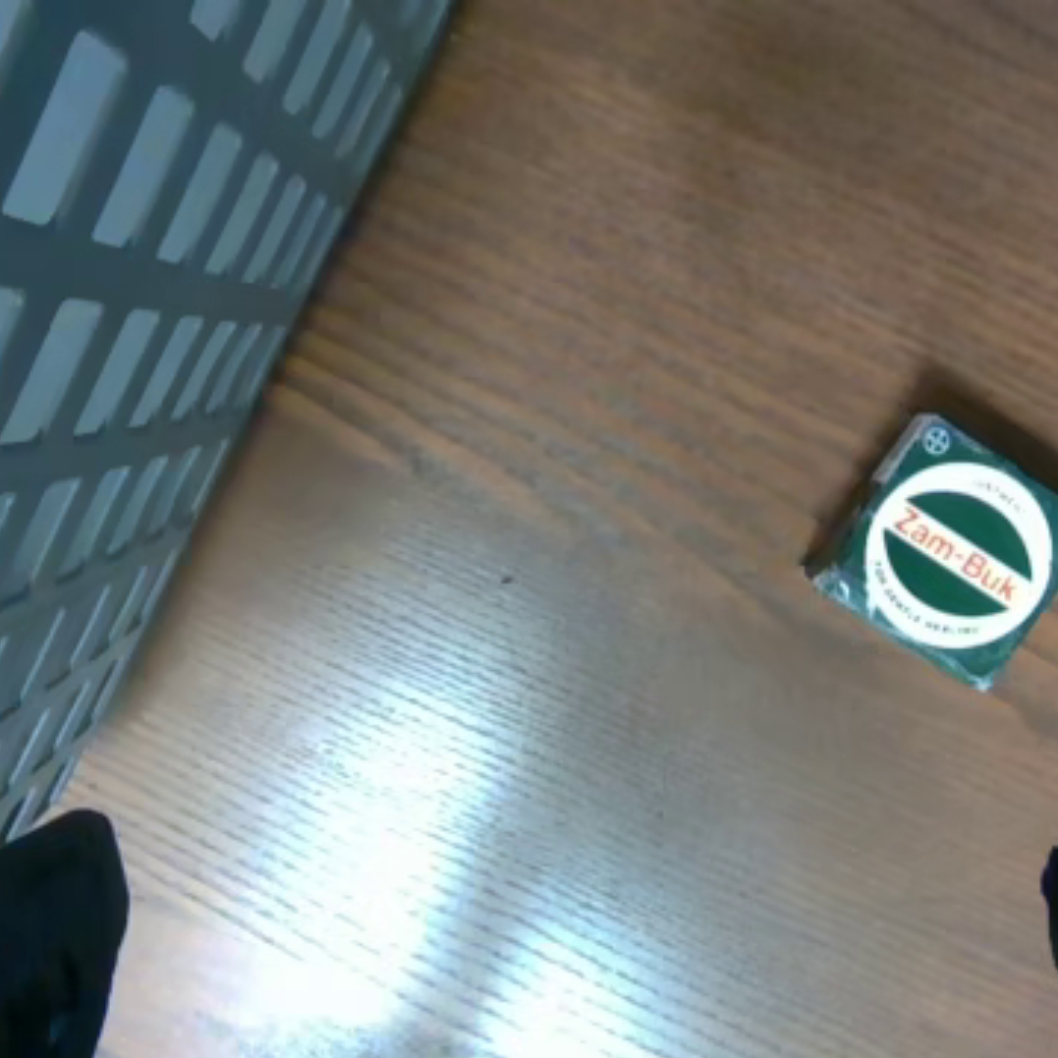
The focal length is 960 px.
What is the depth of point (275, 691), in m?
0.335
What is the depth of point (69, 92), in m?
0.132
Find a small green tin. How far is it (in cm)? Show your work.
Location: (959, 546)
Edge pixels: (867, 494), (1040, 611)
Span in the image = sqrt((1040 - 867)^2 + (611 - 494)^2) = 209 px
Actual span ≈ 6.4 cm
Depth = focal length * actual span / span in the image = 960 * 6.4 / 209 = 29.4 cm
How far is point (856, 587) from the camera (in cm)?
29.2
